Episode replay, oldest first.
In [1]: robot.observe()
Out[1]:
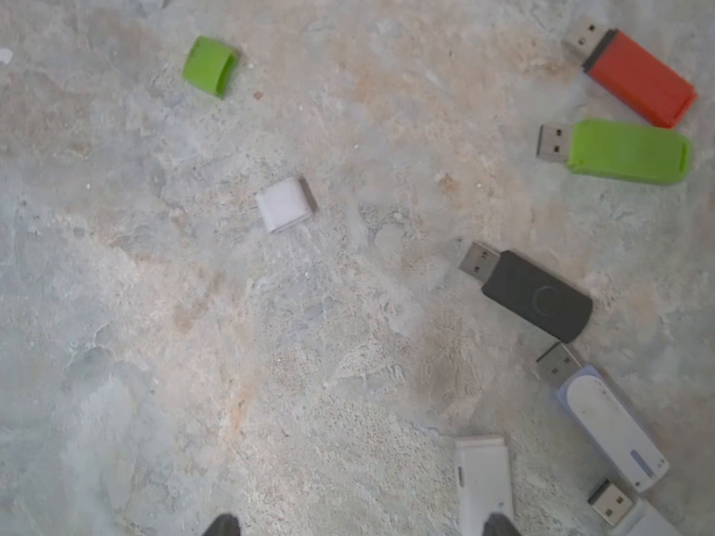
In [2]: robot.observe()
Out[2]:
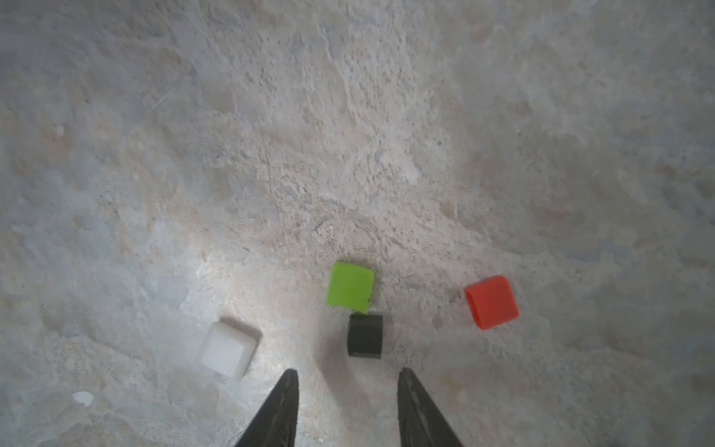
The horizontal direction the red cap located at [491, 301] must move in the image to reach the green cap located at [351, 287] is left.
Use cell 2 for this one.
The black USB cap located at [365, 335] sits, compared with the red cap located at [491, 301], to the left in the photo.
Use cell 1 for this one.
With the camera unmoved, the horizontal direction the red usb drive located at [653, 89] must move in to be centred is left.
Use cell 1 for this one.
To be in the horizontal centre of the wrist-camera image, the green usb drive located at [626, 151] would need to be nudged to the left.
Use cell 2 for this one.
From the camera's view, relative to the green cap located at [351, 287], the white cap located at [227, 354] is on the left.
